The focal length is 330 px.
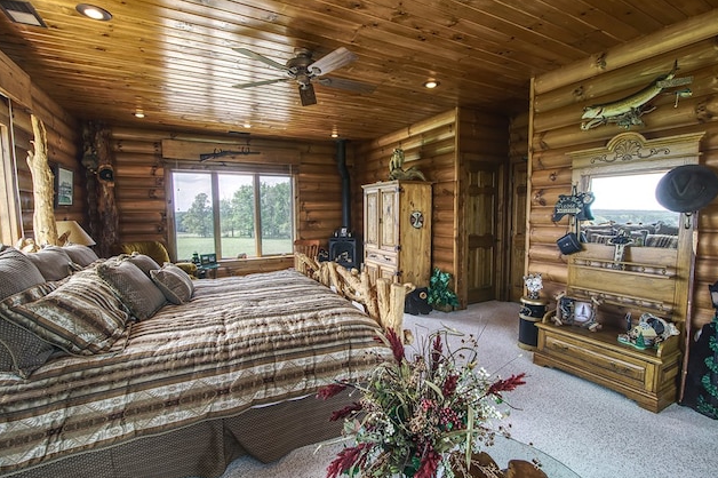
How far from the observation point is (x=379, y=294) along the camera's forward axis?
7.72 ft

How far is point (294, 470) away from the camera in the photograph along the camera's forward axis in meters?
1.87

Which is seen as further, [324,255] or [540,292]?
[324,255]

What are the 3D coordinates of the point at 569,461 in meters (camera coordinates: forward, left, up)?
(1.90, -1.23, -1.29)

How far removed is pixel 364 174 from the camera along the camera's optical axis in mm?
6825

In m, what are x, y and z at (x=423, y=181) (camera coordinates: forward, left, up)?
(5.02, -0.99, 0.88)

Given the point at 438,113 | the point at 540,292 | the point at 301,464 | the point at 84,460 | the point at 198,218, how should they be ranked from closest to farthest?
the point at 84,460, the point at 301,464, the point at 540,292, the point at 438,113, the point at 198,218

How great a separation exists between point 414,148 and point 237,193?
3.38 m

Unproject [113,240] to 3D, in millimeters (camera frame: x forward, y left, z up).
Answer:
(5177, 3846, -27)

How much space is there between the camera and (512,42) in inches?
108

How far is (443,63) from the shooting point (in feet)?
10.3

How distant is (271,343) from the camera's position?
75.3 inches

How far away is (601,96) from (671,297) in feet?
5.91

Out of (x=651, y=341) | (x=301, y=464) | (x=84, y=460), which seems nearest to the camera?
(x=84, y=460)

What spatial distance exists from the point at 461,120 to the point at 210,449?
15.0 feet

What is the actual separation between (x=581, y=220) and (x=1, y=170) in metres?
5.15

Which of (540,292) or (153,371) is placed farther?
(540,292)

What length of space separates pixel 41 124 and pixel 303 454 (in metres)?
4.02

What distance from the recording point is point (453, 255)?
4.79m

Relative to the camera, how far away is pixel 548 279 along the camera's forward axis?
3466 millimetres

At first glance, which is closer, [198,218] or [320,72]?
[320,72]

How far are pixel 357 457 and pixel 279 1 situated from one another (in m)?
2.58

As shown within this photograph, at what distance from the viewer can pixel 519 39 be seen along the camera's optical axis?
2681mm
